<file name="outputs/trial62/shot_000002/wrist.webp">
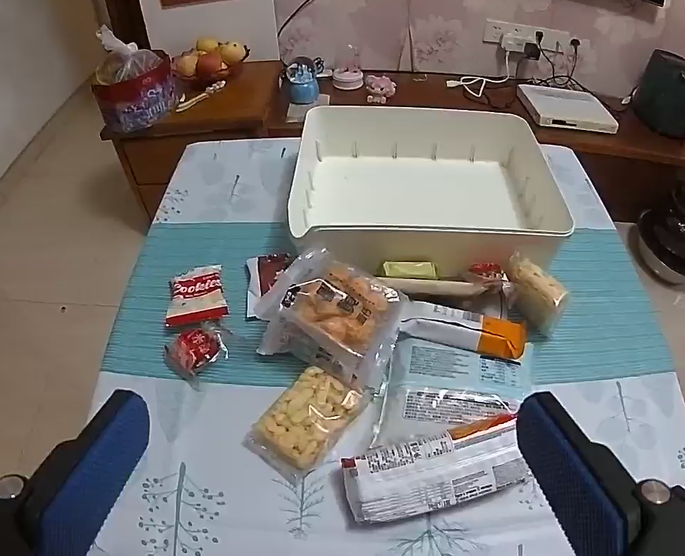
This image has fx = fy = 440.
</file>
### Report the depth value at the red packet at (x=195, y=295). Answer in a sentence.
From the look of it, the red packet at (x=195, y=295) is 18.8 in from the camera.

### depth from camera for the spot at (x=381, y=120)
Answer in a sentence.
The distance from the camera to the spot at (x=381, y=120) is 23.5 in.

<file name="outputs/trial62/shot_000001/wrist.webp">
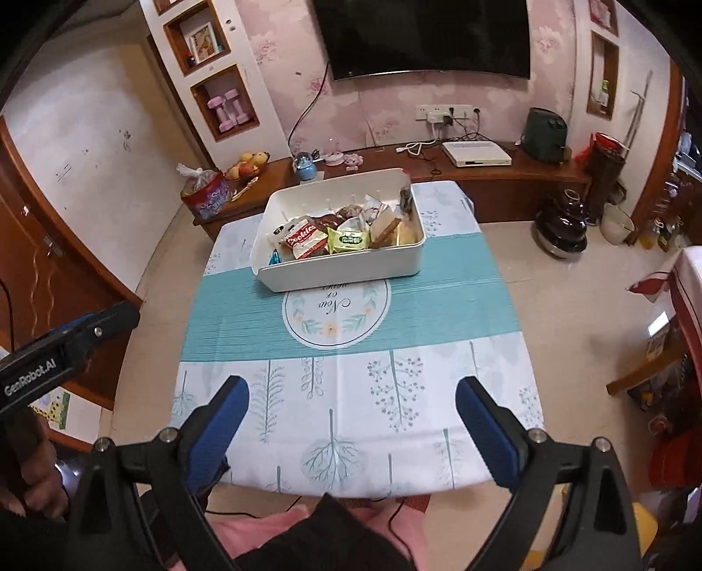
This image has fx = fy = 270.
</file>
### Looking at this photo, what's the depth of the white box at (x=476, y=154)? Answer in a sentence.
Relative to the camera, the white box at (x=476, y=154) sits at a depth of 44.7 in.

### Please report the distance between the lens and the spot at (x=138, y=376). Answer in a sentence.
From the lens, the spot at (x=138, y=376) is about 51.9 in away.

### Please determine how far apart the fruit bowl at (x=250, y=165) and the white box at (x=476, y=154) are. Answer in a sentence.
The direct distance between the fruit bowl at (x=250, y=165) and the white box at (x=476, y=154) works out to 45.3 in.

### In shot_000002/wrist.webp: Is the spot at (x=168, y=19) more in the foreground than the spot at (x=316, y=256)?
No.

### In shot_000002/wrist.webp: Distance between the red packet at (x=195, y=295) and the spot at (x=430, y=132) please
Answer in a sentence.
Taking depth into account, the red packet at (x=195, y=295) and the spot at (x=430, y=132) are 15.6 in apart.

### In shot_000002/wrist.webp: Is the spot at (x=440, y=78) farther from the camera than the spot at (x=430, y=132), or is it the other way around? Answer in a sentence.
Of the two, the spot at (x=440, y=78) and the spot at (x=430, y=132), the farther is the spot at (x=440, y=78).

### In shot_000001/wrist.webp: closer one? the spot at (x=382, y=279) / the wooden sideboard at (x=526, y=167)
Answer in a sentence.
Looking at the spot at (x=382, y=279) and the wooden sideboard at (x=526, y=167), what sits nearer the lens is the spot at (x=382, y=279).

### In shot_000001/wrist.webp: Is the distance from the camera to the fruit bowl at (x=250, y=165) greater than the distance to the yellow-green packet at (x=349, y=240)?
Yes.

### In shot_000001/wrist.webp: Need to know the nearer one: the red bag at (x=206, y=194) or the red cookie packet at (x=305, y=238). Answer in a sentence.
The red bag at (x=206, y=194) and the red cookie packet at (x=305, y=238) differ in depth, and the closer of them is the red cookie packet.

